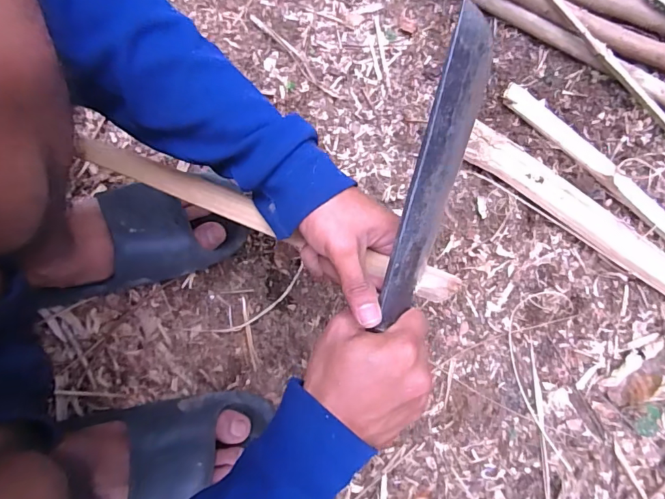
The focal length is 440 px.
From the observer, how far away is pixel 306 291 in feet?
1.691

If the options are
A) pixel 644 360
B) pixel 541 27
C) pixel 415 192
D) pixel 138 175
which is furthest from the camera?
pixel 541 27

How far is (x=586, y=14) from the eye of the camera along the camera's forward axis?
1.626 ft

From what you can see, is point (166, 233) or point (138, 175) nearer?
point (138, 175)

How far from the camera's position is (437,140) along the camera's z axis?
26.8cm

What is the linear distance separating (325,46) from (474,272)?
0.340 metres

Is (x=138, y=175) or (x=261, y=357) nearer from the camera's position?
(x=138, y=175)

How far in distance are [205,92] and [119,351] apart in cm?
35.3

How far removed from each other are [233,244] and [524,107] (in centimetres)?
38.0

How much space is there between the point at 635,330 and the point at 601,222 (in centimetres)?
13.2

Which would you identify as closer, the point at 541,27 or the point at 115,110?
the point at 115,110

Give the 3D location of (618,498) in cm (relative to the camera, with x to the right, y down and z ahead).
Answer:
(31.1, 27.0, 45.1)

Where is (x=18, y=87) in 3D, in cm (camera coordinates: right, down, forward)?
(-13.2, -6.9, 20.1)

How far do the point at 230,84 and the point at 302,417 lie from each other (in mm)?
230

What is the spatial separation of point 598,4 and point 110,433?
0.725m

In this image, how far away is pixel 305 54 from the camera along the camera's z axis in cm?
55.5

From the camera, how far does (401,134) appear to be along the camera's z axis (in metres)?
0.533

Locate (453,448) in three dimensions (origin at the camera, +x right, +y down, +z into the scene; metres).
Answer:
(0.135, 0.218, 0.476)

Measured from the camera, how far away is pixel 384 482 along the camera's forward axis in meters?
0.480

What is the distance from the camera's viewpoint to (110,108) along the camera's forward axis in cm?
33.6

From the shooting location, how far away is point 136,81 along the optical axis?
0.297 m

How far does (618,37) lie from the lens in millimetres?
494

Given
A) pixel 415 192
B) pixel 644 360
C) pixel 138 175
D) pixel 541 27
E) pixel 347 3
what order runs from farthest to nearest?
pixel 347 3 > pixel 541 27 > pixel 644 360 > pixel 138 175 > pixel 415 192
